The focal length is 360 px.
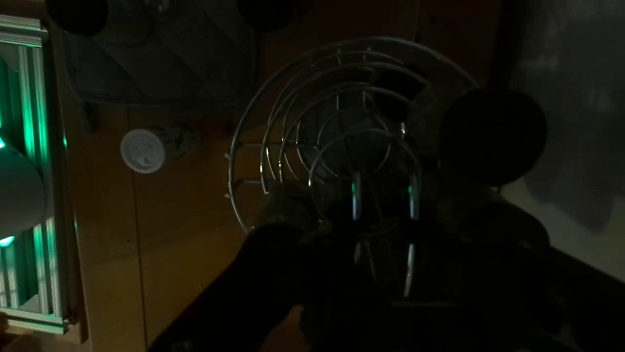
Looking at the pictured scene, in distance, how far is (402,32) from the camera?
367mm

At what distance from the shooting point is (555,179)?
1.011ft

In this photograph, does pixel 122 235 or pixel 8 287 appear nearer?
pixel 122 235

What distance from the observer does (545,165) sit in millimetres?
322

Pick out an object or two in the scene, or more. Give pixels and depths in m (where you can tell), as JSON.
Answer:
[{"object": "handle", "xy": [357, 195]}, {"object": "quilted mat", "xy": [161, 73], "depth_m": 0.383}]

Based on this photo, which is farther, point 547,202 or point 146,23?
point 146,23

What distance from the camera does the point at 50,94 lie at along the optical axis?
505 millimetres

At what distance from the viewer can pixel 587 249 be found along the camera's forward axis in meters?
0.271

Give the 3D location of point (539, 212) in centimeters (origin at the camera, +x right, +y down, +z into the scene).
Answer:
(20.5, 3.1, 32.8)

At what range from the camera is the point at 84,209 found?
1.466ft

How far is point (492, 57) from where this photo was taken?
370mm

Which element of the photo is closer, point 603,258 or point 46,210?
point 603,258

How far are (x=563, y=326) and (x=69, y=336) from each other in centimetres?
77.0

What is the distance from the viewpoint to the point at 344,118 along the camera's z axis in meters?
0.379

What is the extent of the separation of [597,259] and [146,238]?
0.459m

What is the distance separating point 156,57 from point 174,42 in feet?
0.087

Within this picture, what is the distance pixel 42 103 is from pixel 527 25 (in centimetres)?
61.3

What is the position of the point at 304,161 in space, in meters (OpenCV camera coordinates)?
(-0.011, -0.019, 0.401)
